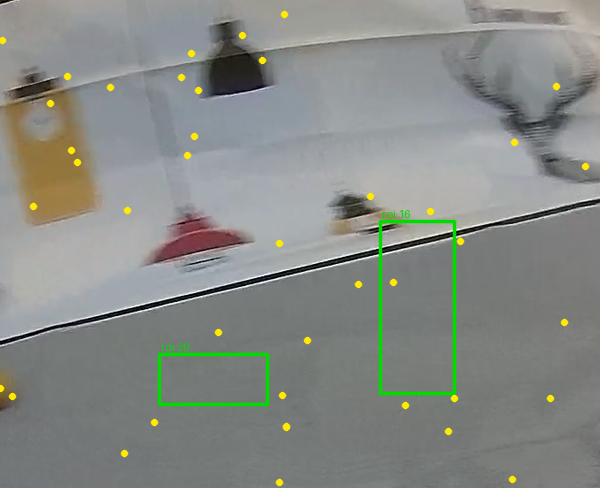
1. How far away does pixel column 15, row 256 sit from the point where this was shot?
The depth is 20.0 inches.
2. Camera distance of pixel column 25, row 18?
19.7 inches from the camera.
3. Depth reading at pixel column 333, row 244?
Looks like 20.6 inches.
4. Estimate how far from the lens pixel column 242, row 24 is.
Looks like 21.7 inches.
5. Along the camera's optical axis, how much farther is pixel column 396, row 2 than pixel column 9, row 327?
I'd say 5.1 inches.
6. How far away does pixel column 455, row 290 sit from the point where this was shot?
Depth: 18.3 inches.
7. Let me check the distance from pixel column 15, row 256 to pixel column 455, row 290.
13.6 inches
